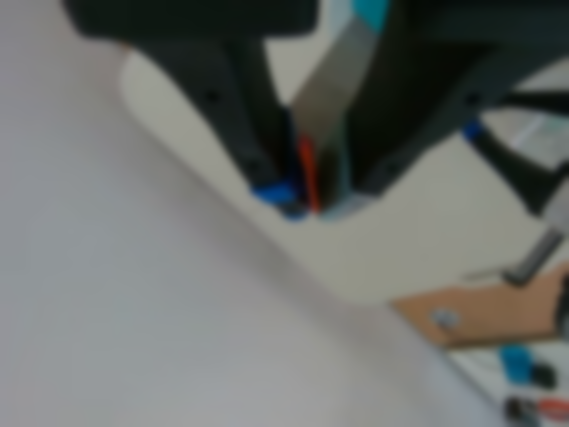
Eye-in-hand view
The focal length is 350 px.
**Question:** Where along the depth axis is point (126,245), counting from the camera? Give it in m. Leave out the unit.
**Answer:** 0.592

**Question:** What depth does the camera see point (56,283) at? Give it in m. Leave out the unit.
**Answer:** 0.509

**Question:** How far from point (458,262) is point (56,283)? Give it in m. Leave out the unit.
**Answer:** 0.586

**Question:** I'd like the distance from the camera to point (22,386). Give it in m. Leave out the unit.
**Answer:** 0.443

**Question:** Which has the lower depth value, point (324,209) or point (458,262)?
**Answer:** point (324,209)

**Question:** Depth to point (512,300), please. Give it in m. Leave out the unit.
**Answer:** 0.810

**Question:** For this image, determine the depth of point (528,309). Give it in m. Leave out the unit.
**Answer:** 0.809

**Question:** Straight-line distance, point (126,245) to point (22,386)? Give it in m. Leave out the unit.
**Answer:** 0.237

